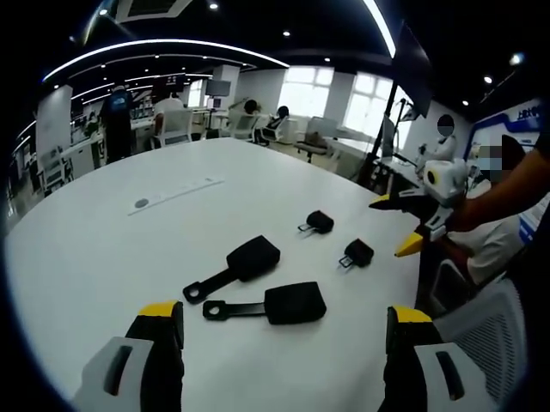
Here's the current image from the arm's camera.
Input: Estimate depth: the spot at (368, 83). I need it in inches.
Output: 134.8 in.
Input: does the spot at (397, 318) sit further than 2 in away from the lens
Output: Yes.
Input: Give the depth of the spot at (258, 207) relative to the camera. I need it in inches.
Output: 16.8 in.
Input: quick q: the spot at (269, 369) farther from cam than the spot at (320, 326)?
Output: No.
Input: How far into the scene is the spot at (321, 146), counting from the camera? I need it in inches.
Output: 106.0 in.
Input: how far between the spot at (321, 146) and the spot at (320, 326)
I need it in inches.
Output: 113.0 in.
Input: Measure how far the spot at (269, 369) and the spot at (397, 318) are from each other. I need it in inches.
Output: 6.1 in.
